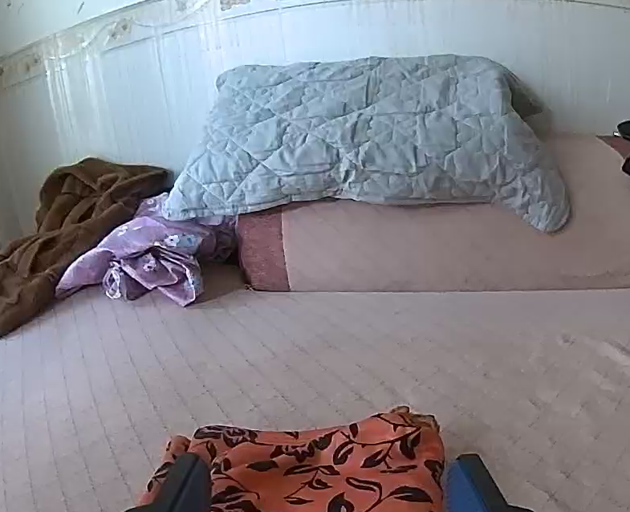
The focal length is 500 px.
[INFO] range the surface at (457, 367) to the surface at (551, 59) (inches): 28.8
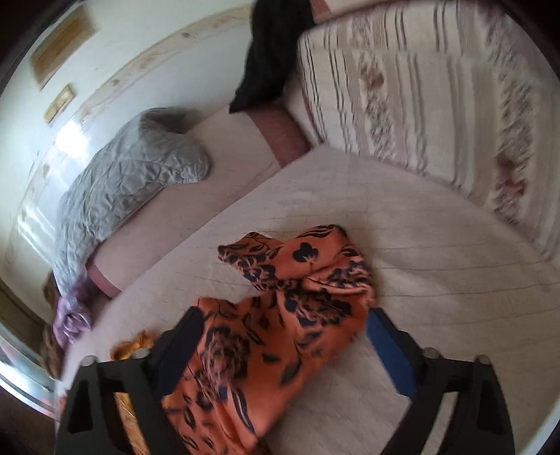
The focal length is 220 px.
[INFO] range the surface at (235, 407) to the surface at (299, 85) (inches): 25.2
